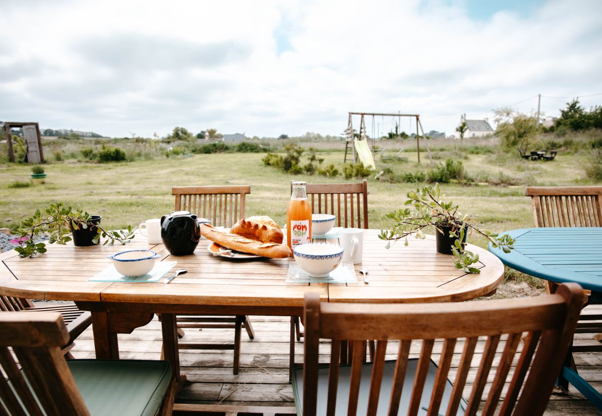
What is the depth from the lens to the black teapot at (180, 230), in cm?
140.8
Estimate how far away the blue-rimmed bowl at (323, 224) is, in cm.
165.6
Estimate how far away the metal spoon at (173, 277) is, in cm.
122.9
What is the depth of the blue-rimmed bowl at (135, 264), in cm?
117.7
